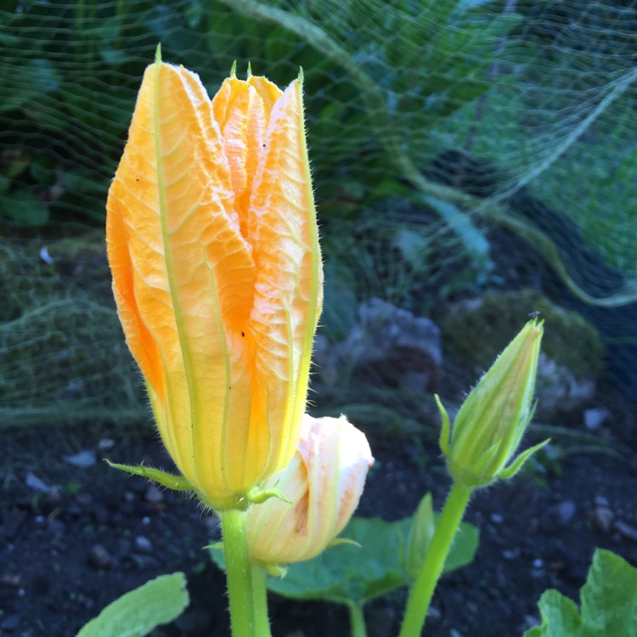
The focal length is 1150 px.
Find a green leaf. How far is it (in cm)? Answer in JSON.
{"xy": [361, 563], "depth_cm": 45.4}
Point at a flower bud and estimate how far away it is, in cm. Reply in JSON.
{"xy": [218, 273], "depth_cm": 24.3}
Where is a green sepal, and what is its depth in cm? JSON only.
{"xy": [155, 476], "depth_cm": 26.4}
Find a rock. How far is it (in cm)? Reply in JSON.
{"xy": [556, 354], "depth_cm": 65.1}
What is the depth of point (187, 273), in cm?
24.2
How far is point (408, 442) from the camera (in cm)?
59.4
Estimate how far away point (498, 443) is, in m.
0.324
